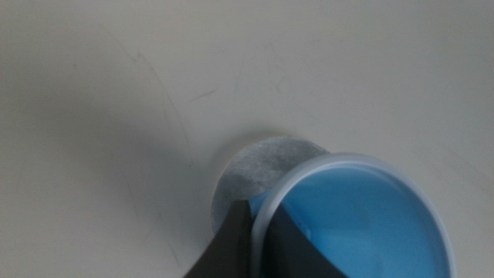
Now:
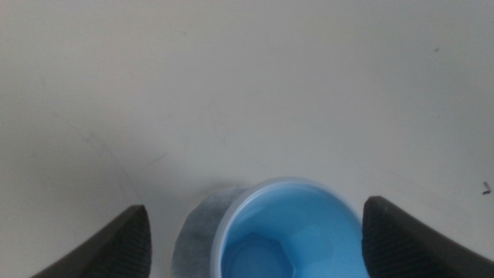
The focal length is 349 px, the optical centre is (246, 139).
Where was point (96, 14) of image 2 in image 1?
out of view
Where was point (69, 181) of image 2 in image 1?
[112, 101]
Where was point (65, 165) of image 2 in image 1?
[109, 83]
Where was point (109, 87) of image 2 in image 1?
[162, 6]
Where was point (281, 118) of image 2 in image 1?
[339, 70]
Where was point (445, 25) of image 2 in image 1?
out of view
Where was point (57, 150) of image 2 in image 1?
[102, 65]
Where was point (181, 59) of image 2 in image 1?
out of view
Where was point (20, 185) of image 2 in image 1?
[60, 97]
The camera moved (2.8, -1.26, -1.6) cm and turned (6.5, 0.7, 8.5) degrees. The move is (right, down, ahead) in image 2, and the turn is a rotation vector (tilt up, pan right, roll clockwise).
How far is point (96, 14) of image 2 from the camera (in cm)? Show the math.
Match in image 1: out of view, so can't triangulate
Depth ≈ 24.4 cm
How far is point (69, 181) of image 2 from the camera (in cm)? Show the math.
Match in image 1: (112, 101)
Lens distortion: small
Corrected for the turn = (112, 101) rotated by (-6.5, -0.7, -8.5) degrees = (106, 161)
Disparity in x = 106 - 69 = 37 px
Pixels from centre = 106 - 246 = -140 px
Depth = (focal length × move right - pixels from centre × move ahead) / disparity = (349 × 2.8 - (-140) × (-1.6)) / 37 = (977.2 - 224) / 37 = 753.2 / 37 = 20.4 cm
